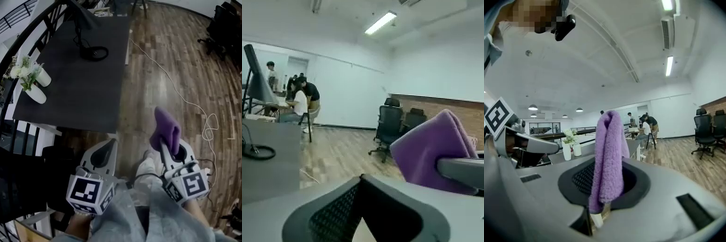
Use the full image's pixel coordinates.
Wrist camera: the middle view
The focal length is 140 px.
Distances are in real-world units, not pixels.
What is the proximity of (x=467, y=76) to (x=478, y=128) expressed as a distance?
1047 mm

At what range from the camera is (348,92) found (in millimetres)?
4211

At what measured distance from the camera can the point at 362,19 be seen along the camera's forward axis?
3.349m

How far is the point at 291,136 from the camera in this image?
936 millimetres

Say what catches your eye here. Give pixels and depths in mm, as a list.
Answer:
- lamp [259, 85]: 506 mm

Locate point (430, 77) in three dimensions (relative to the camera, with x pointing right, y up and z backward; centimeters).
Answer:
(168.8, 105.9, -311.9)

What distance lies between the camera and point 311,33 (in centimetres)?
327.4

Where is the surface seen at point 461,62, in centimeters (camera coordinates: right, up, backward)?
(208.8, 119.0, -240.6)

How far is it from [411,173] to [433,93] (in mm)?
3344

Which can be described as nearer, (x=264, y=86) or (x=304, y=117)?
(x=264, y=86)

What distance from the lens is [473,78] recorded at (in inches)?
87.39

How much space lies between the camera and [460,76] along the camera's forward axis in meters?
2.458

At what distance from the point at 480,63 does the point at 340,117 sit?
383.8 cm

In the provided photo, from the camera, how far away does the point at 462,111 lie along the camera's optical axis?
8.249ft

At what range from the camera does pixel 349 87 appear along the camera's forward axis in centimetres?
418.3

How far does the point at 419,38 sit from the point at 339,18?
2433mm

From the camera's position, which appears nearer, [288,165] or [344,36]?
[288,165]

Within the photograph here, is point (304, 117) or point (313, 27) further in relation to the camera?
point (313, 27)
